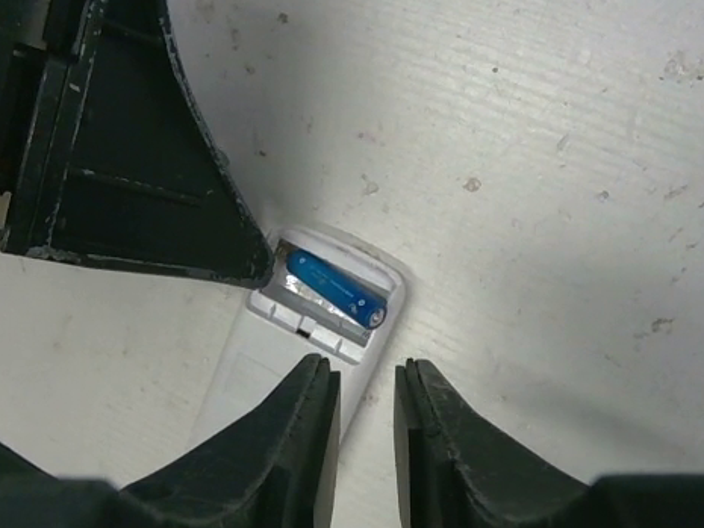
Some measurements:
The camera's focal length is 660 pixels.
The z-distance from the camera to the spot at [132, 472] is 28.5 cm.
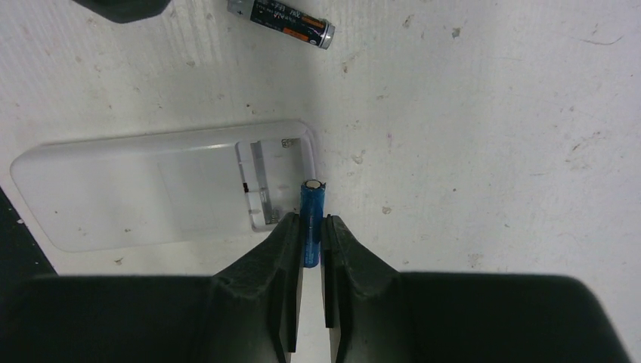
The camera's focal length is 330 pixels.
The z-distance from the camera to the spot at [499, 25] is 14.1 cm.
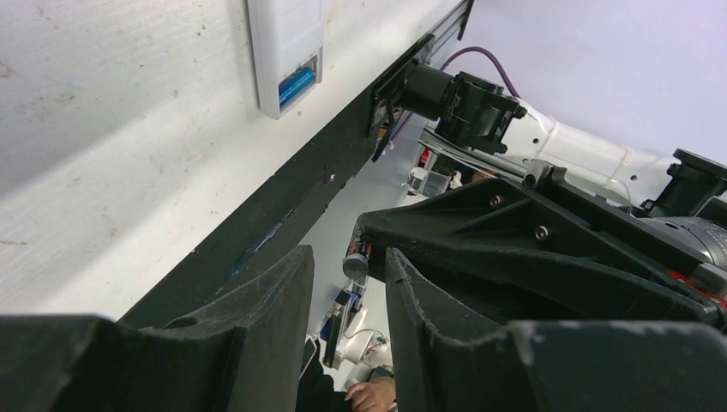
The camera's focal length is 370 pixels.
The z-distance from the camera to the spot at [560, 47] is 65.2 cm.
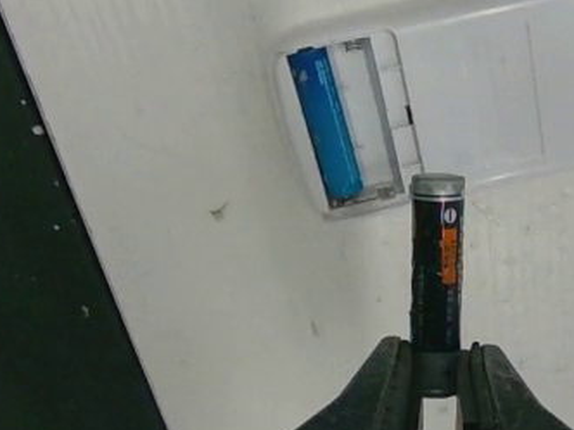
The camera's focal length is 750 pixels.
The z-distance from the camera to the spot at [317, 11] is 20.8 cm.
